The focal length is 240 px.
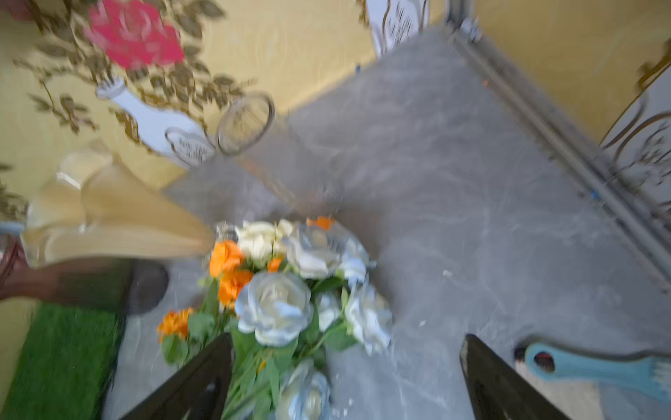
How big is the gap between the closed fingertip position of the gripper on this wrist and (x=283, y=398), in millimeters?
245

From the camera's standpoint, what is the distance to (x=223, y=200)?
535 millimetres

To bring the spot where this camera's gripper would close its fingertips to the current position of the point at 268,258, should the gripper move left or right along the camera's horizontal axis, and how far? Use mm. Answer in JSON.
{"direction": "left", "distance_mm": 121}

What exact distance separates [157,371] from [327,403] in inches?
13.09

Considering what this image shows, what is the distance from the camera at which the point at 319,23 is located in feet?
1.48

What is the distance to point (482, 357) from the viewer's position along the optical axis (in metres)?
0.08

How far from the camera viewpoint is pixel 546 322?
26.8 cm

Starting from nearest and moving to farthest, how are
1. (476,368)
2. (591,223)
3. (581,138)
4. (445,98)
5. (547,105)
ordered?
(476,368), (591,223), (581,138), (547,105), (445,98)

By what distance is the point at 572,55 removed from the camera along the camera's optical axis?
0.999ft

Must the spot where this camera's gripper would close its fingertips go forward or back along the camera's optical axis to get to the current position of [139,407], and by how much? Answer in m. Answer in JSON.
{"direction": "back", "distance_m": 0.033}

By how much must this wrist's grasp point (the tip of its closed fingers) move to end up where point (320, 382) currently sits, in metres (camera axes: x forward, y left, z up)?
(0.196, 0.029, -0.146)

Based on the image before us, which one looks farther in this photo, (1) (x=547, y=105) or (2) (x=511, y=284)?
(1) (x=547, y=105)

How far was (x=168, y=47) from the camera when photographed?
1.357ft

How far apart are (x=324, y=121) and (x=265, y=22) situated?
0.19 metres

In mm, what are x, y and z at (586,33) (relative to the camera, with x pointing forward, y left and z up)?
(278, -288, 196)

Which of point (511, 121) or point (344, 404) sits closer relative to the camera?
point (344, 404)

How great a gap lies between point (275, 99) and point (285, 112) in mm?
36

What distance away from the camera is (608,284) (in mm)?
263

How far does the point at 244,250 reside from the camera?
0.40m

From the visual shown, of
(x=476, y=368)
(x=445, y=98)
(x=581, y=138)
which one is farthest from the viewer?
(x=445, y=98)

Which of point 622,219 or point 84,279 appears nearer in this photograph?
point 622,219

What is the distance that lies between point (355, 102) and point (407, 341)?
0.43 metres

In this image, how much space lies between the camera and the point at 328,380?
1.037 ft

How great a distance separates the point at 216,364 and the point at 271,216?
1.292 feet

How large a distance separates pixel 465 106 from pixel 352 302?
36.6 cm

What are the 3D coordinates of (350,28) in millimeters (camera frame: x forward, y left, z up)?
(471, -14, 341)

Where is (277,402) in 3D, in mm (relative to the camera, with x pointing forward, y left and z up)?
(280, 78, -213)
